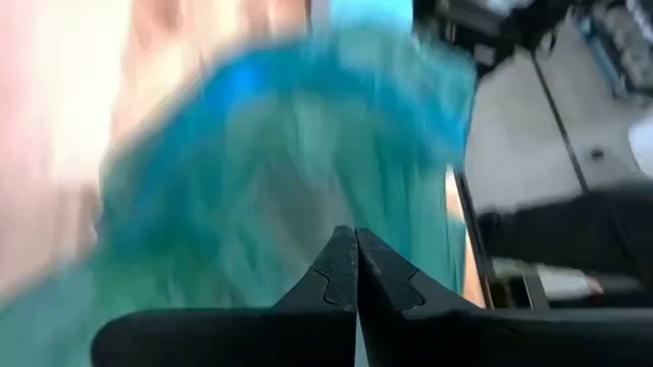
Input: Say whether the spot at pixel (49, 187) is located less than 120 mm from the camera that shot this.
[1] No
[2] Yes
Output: [1]
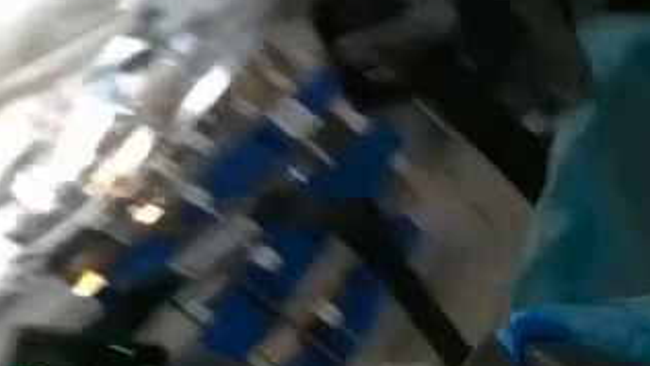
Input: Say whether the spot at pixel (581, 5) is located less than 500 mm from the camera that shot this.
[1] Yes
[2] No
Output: [1]
